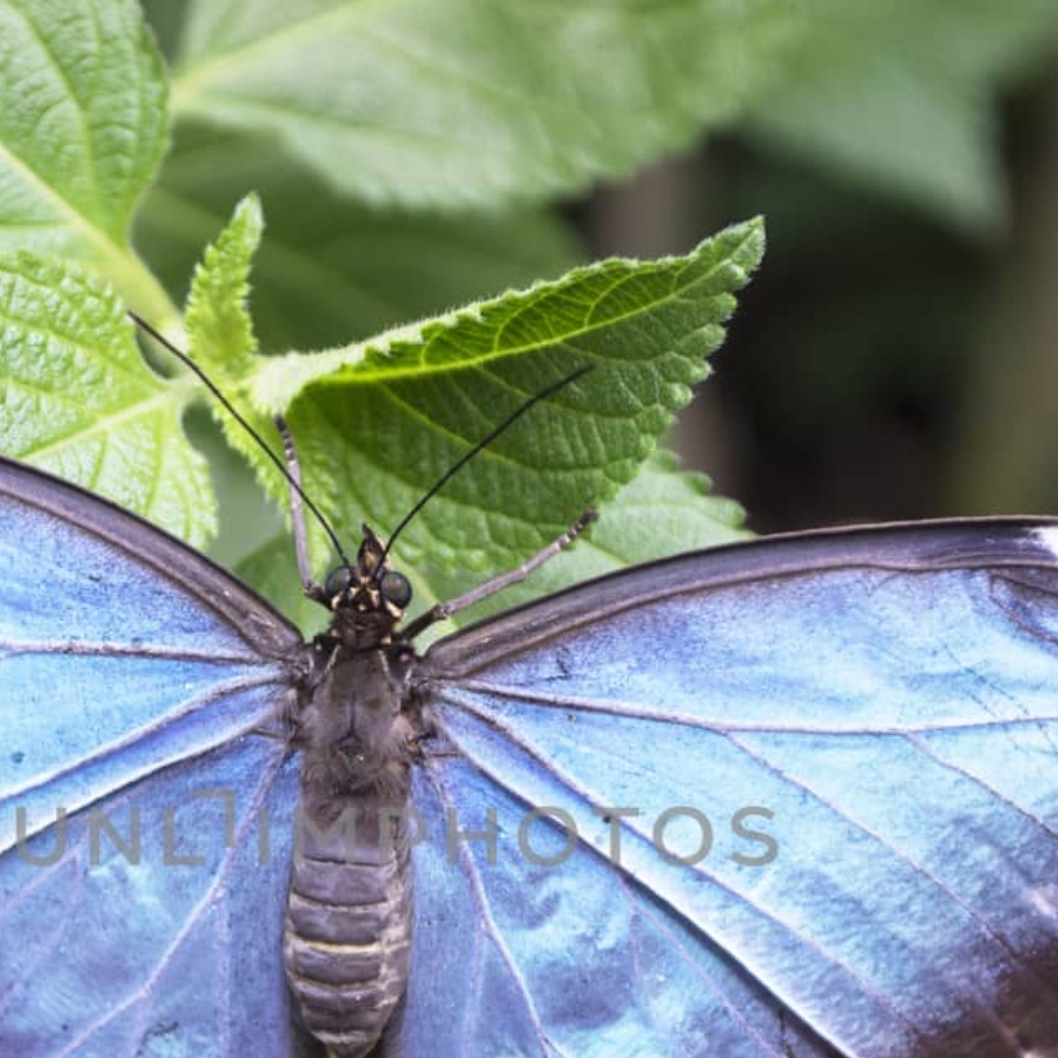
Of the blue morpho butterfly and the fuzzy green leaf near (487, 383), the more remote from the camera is the blue morpho butterfly.
